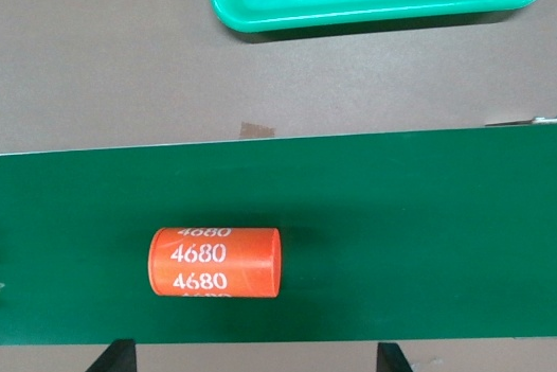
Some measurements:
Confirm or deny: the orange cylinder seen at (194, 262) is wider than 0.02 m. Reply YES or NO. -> YES
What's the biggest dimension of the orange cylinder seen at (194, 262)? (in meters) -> 0.082 m
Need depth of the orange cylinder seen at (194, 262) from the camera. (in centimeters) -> 25.0 cm
